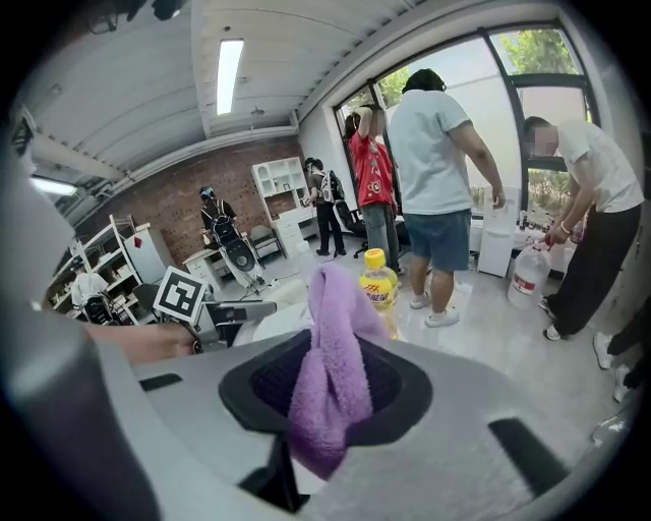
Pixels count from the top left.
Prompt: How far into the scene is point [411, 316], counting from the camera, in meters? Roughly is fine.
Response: Maybe 1.09 m.

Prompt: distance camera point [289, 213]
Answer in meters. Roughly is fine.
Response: 3.29 m, roughly.

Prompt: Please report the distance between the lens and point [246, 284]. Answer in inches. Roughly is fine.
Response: Its depth is about 91 in.

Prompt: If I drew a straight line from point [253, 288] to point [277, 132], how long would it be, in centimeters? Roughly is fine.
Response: It comes to 315 cm.

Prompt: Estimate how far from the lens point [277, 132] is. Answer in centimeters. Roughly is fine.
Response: It's roughly 263 cm from the lens.

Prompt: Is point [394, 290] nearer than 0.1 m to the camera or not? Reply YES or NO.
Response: NO.

